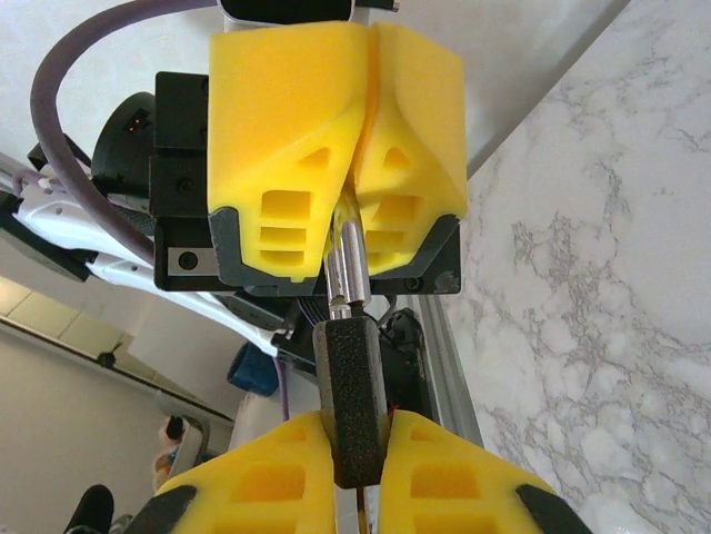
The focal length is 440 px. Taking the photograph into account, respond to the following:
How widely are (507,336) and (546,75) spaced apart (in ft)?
1.359

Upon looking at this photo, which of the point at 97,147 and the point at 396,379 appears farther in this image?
the point at 396,379

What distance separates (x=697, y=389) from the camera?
23.5 centimetres

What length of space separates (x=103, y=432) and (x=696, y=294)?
331.2 centimetres

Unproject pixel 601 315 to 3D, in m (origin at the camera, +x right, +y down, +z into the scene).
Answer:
(0.176, 0.032, 0.310)

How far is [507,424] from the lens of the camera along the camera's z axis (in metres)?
0.332

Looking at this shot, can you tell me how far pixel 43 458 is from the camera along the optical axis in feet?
8.362

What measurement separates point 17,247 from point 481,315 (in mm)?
410

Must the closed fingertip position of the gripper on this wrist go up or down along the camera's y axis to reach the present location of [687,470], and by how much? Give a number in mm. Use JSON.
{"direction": "down", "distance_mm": 65}

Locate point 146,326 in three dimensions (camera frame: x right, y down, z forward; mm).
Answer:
(-969, 258, 2017)

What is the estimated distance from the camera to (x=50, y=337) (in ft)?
9.999

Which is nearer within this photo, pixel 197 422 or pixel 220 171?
pixel 220 171

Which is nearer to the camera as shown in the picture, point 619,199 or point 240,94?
point 240,94

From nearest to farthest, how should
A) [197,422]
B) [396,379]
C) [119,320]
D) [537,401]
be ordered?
1. [537,401]
2. [396,379]
3. [197,422]
4. [119,320]

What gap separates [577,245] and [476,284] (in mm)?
118

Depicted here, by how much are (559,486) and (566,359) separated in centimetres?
8.7

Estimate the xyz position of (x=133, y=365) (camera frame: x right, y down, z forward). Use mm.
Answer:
(-1641, 702, 3221)

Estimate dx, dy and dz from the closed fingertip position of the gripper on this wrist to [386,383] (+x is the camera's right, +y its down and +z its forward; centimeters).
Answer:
(3.1, 7.9, 35.5)

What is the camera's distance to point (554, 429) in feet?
0.968

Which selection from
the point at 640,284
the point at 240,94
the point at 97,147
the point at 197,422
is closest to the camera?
the point at 240,94

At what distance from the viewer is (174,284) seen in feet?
0.461

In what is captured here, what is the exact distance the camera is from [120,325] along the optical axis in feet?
6.610

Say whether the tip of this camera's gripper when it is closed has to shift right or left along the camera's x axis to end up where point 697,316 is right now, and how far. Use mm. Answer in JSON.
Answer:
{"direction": "right", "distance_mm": 200}

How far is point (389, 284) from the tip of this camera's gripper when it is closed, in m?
0.056

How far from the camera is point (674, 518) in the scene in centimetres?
21.5

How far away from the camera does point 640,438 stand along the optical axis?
0.247 metres

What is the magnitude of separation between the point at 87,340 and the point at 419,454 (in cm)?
368.0
